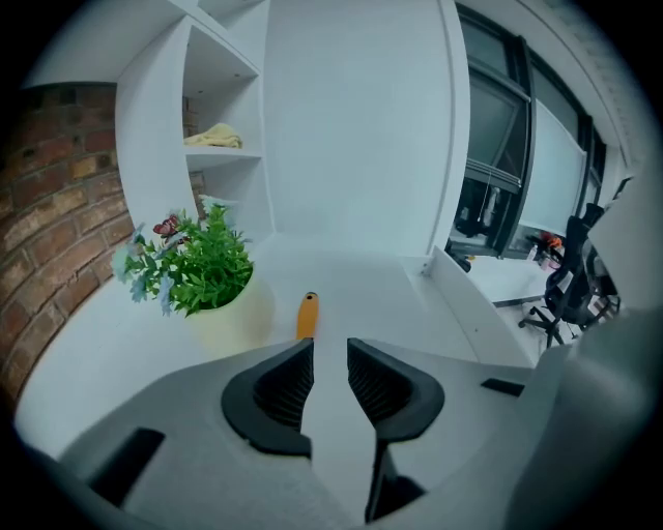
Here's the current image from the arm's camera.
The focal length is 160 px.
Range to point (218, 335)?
Somewhere near 14.3 centimetres.
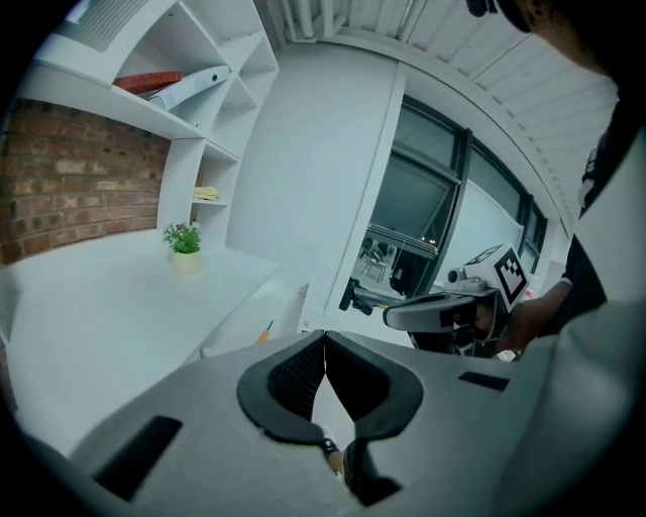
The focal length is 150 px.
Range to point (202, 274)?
Somewhere near 48.3 centimetres.
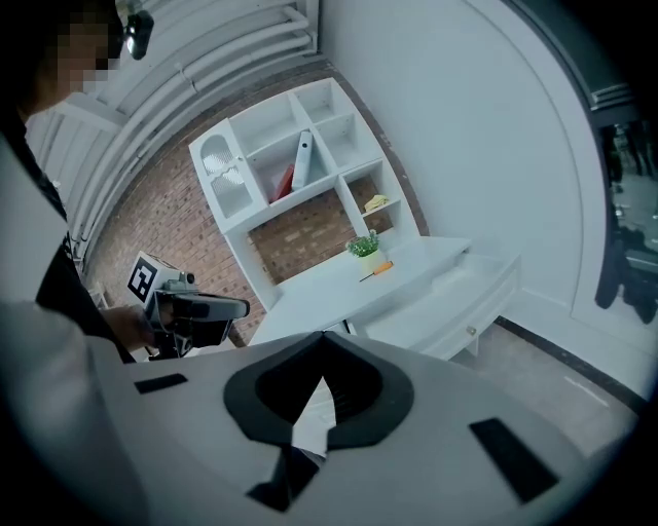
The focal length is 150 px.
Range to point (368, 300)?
Somewhere near 50.3 centimetres.
